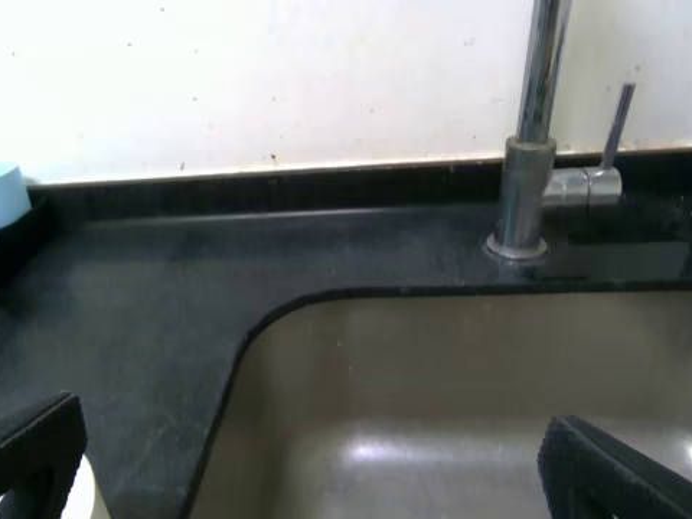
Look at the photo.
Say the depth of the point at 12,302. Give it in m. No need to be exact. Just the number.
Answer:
0.38
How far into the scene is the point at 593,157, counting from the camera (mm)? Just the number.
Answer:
465
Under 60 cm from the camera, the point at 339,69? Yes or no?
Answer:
Yes
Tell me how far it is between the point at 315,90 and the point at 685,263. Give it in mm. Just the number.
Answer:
339
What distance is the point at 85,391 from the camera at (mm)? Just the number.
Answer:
289
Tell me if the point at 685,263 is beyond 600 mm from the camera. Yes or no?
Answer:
No
